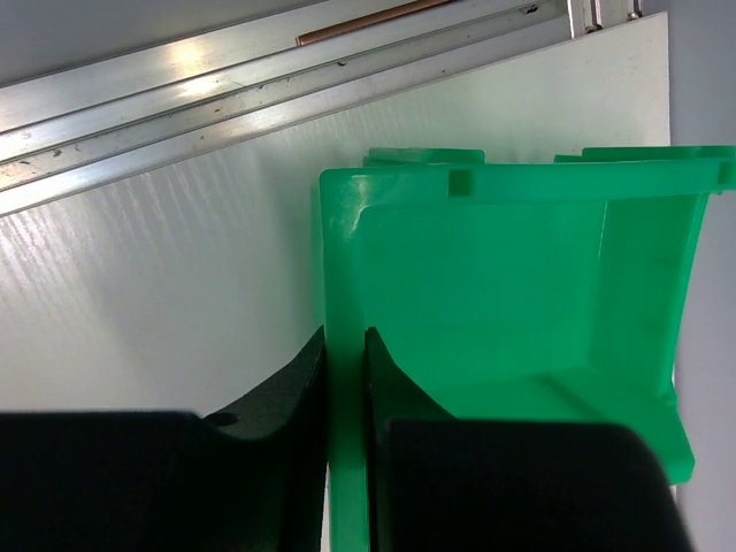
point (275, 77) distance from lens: 185 mm
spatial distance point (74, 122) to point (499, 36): 187 mm
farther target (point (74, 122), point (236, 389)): Point (236, 389)
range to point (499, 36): 212 mm
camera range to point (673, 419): 196 mm
